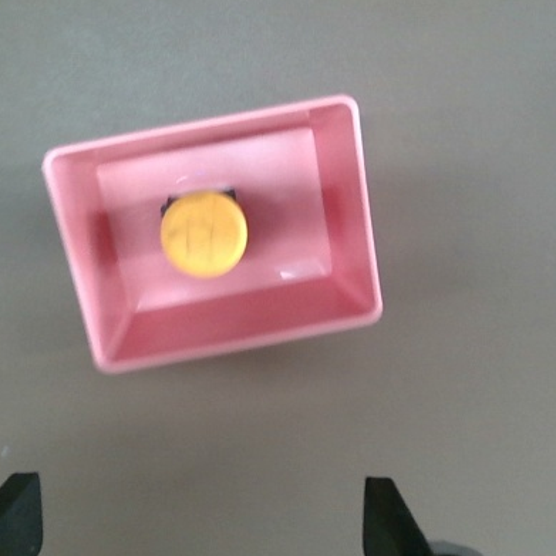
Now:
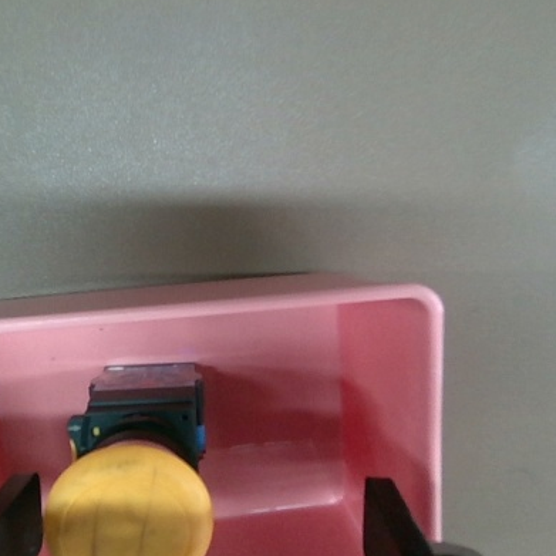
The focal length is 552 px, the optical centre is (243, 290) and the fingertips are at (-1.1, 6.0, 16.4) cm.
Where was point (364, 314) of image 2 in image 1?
[322, 121]
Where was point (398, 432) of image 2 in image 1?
[349, 199]
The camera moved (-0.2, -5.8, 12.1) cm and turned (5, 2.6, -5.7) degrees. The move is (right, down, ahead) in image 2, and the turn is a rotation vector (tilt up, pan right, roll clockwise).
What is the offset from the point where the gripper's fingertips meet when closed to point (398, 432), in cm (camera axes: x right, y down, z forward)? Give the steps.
Match in image 1: (349, 199)
Lens distortion: small
Corrected for the turn = (349, 199) rotated by (-5, -2.6, 5.7) degrees = (328, 258)
Parallax in y = 258 - 432 = -174 px
Pixels from centre = 258 - 290 = -32 px
Depth = (focal length * move down - pixels from centre * move ahead) / parallax = (552 * (-5.8) - (-32) * 12.1) / (-174) = (-3201.6 - (-387.2)) / (-174) = -2814.4 / (-174) = 16.2 cm
Right of the camera = (x - centre x) * depth / focal length = (398 - 243) * 16.2 / 552 = 4.5 cm
Down from the camera = (y - centre y) * depth / focal length = (432 - 290) * 16.2 / 552 = 4.2 cm
From the fingertips = (right, down, depth) - fingertips = (4.5, 4.2, 16.2) - (-1.1, 6.0, 16.4) = (5.6, -1.8, -0.2) cm
Would the fingertips close on that exact spot? no
